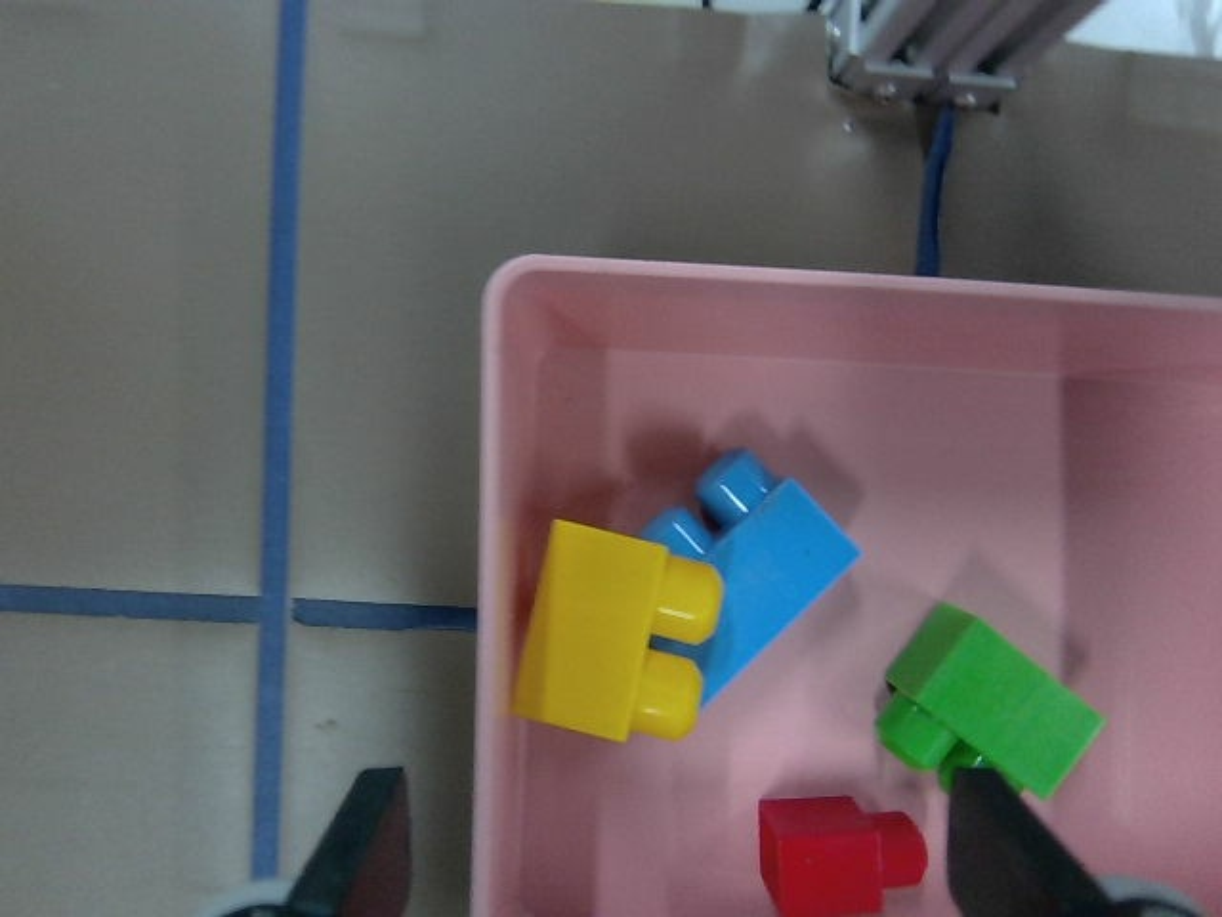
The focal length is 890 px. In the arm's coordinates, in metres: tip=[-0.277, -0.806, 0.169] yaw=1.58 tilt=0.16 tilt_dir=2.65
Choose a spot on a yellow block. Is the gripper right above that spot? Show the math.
Yellow block: pixel (613, 591)
Going straight down, the gripper lands at: (630, 657)
Error right in the picture ≈ -0.005 m
Error up in the picture ≈ 0.021 m
Picture right, in the arm's axes = (cos(yaw), sin(yaw)) = (cos(1.58), sin(1.58)) = (-0.009, 1.000)
Picture up, in the arm's axes = (-sin(yaw), cos(yaw)) = (-1.000, -0.009)
Move = error right × picture right + error up × picture up = -0.005 × (-0.009, 1.000) + 0.021 × (-1.000, -0.009) = (-0.021, -0.005) m
Goal = tip + move = (-0.277, -0.806) + (-0.021, -0.005) = (-0.298, -0.811) m
Distance to move = √((-0.021)² + (-0.005)²) = 0.022 m
Lined up (within 0.02 m)? 0.022 ≥ 0.02, so no
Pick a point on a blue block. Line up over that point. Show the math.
Blue block: pixel (774, 545)
Going straight down, the gripper lands at: (630, 657)
Error right in the picture ≈ 0.053 m
Error up in the picture ≈ 0.033 m
Picture right, in the arm's axes = (cos(yaw), sin(yaw)) = (cos(1.58), sin(1.58)) = (-0.009, 1.000)
Picture up, in the arm's axes = (-sin(yaw), cos(yaw)) = (-1.000, -0.009)
Move = error right × picture right + error up × picture up = 0.053 × (-0.009, 1.000) + 0.033 × (-1.000, -0.009) = (-0.033, 0.053) m
Goal = tip + move = (-0.277, -0.806) + (-0.033, 0.053) = (-0.310, -0.753) m
Distance to move = √((-0.033)² + 0.053²) = 0.062 m
Lined up to begin with (within 0.02 m)? 0.062 ≥ 0.02, so no
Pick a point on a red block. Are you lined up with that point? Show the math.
Red block: pixel (829, 854)
Going straight down, the gripper lands at: (630, 657)
Error right in the picture ≈ 0.072 m
Error up in the picture ≈ -0.078 m
Picture right, in the arm's axes = (cos(yaw), sin(yaw)) = (cos(1.58), sin(1.58)) = (-0.009, 1.000)
Picture up, in the arm's axes = (-sin(yaw), cos(yaw)) = (-1.000, -0.009)
Move = error right × picture right + error up × picture up = 0.072 × (-0.009, 1.000) + (-0.078) × (-1.000, -0.009) = (0.077, 0.073) m
Goal = tip + move = (-0.277, -0.806) + (0.077, 0.073) = (-0.200, -0.733) m
Distance to move = √(0.077² + 0.073²) = 0.106 m
Lined up (within 0.02 m)? 0.106 ≥ 0.02, so no
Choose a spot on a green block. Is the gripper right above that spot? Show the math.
Green block: pixel (974, 702)
Going straight down, the gripper lands at: (630, 657)
Error right in the picture ≈ 0.125 m
Error up in the picture ≈ -0.024 m
Picture right, in the arm's axes = (cos(yaw), sin(yaw)) = (cos(1.58), sin(1.58)) = (-0.009, 1.000)
Picture up, in the arm's axes = (-sin(yaw), cos(yaw)) = (-1.000, -0.009)
Move = error right × picture right + error up × picture up = 0.125 × (-0.009, 1.000) + (-0.024) × (-1.000, -0.009) = (0.023, 0.125) m
Goal = tip + move = (-0.277, -0.806) + (0.023, 0.125) = (-0.254, -0.681) m
Distance to move = √(0.023² + 0.125²) = 0.127 m
Lined up (within 0.02 m)? 0.127 ≥ 0.02, so no
